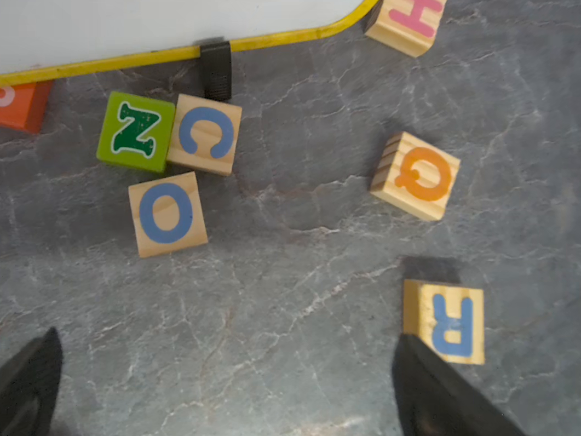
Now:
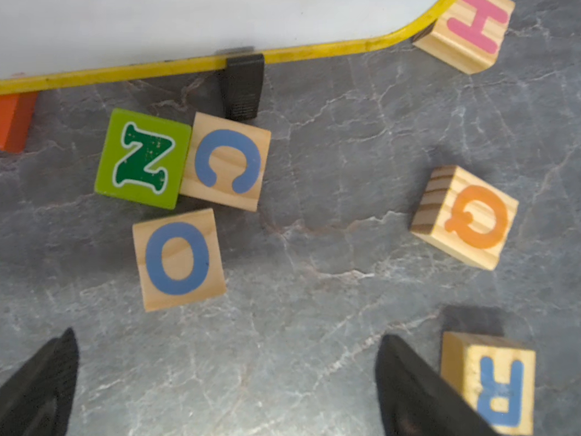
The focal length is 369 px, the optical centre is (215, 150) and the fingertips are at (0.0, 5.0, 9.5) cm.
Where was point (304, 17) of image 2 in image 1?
[259, 10]
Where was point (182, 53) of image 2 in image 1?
[165, 45]
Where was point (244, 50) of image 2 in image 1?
[215, 40]
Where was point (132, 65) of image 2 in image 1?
[125, 56]
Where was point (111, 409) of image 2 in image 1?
[114, 348]
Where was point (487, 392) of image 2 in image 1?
[441, 325]
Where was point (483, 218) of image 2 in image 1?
[429, 175]
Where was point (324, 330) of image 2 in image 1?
[297, 279]
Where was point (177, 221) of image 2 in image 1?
[165, 182]
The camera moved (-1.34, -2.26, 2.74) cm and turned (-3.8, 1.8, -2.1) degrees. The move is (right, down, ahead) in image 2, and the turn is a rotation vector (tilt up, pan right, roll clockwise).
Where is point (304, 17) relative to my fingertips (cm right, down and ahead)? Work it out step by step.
Match in image 1: (259, 10)
Lens distortion: small
Corrected for the turn = (259, 10) rotated by (3.8, -1.8, 2.1) degrees = (254, -17)
Parallax in x = 254 - 304 = -50 px
Pixels from centre = 254 - 215 = 39 px
Depth = (focal length * move right - pixels from centre * move ahead) / parallax = (369 * (-1.34) - 39 * 2.74) / (-50) = (-494.46 - 106.86) / (-50) = -601.32 / (-50) = 12.0 cm
Right of the camera ~ 2.9 cm
Down from the camera ~ -4.0 cm
From the fingertips = (right, down, depth) - fingertips = (2.9, -4.0, 12.0) - (0.0, 5.0, 9.5) = (2.9, -9.0, 2.5) cm
Between the fingers? no
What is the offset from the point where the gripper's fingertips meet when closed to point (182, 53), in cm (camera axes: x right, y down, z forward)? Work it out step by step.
Match in image 1: (165, 45)
Lens distortion: small
Corrected for the turn = (165, 45) rotated by (3.8, -1.8, 2.1) degrees = (156, 15)
Parallax in y = 15 - 53 = -38 px
Pixels from centre = 15 - 150 = -135 px
Depth = (focal length * move down - pixels from centre * move ahead) / parallax = (369 * (-2.26) - (-135) * 2.74) / (-38) = (-833.94 - (-369.9)) / (-38) = -464.04 / (-38) = 12.2 cm
Right of the camera ~ -1.1 cm
Down from the camera ~ -3.0 cm
From the fingertips = (right, down, depth) - fingertips = (-1.1, -3.0, 12.2) - (0.0, 5.0, 9.5) = (-1.1, -8.0, 2.7) cm
Between the fingers? no
